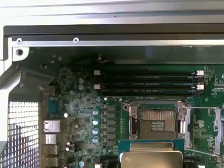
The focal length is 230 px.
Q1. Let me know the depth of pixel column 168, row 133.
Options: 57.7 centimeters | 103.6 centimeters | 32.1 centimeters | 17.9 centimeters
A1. 32.1 centimeters

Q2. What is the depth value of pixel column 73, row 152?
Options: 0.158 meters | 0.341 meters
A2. 0.341 meters

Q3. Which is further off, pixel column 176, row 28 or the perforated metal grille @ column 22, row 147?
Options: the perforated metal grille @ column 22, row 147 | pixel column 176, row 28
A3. the perforated metal grille @ column 22, row 147

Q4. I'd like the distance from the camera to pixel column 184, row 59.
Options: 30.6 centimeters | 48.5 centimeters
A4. 30.6 centimeters

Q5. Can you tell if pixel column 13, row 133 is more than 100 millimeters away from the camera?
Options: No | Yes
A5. Yes

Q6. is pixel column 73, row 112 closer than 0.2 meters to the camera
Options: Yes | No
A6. No

